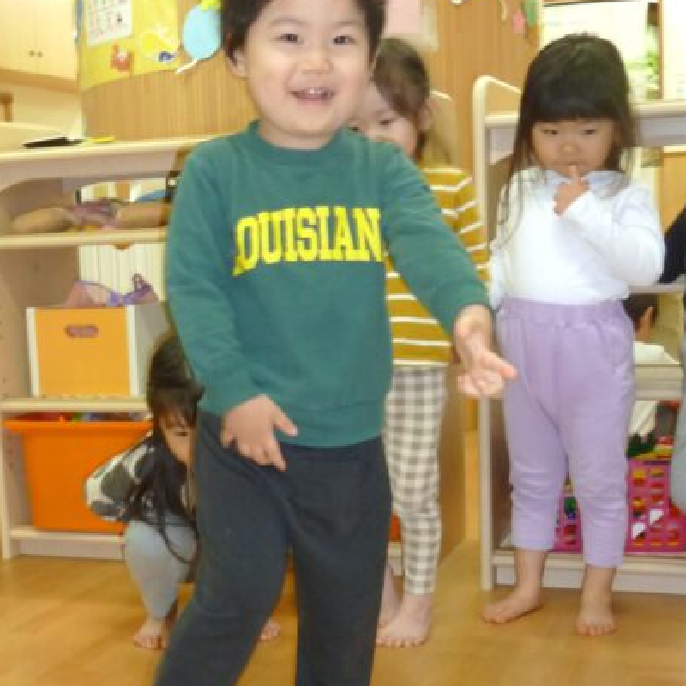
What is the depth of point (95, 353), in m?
3.20
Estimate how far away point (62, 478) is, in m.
3.27
